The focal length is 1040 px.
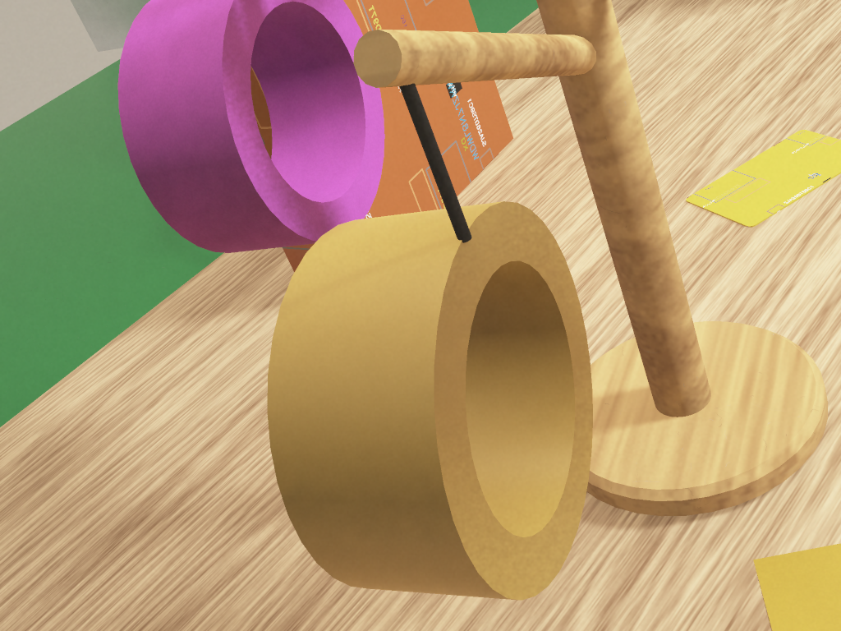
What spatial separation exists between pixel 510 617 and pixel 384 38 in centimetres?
23.3

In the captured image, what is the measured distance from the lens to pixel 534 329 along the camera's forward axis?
322mm

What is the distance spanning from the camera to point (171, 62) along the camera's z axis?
14.29 inches

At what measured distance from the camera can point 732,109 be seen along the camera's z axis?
2.112ft

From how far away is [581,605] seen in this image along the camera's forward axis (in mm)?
372

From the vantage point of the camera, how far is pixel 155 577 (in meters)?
0.467

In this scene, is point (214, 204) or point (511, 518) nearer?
point (511, 518)

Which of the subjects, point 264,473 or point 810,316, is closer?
point 810,316

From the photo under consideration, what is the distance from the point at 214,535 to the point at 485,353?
0.670 ft

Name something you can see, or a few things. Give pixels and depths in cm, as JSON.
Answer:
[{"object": "card", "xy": [772, 179], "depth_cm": 56.0}]

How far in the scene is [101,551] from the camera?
49.7 cm

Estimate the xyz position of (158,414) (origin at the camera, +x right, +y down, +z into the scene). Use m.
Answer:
(-0.146, 0.055, 0.582)

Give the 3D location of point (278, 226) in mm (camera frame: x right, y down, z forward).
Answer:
(-52, -32, 379)

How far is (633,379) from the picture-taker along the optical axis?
1.453 ft

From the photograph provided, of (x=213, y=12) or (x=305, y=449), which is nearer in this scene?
(x=305, y=449)

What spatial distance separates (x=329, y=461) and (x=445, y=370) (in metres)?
0.038

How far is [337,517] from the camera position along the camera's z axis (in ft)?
0.857
